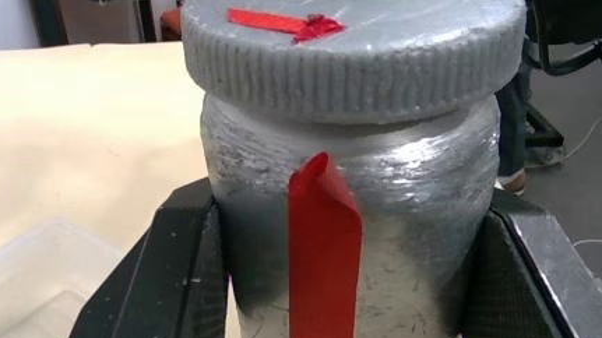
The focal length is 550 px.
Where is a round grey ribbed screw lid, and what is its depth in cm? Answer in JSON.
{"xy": [432, 38], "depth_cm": 6.2}
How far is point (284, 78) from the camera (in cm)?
6.3
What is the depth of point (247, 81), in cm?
6.5
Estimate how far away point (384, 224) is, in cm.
6.9
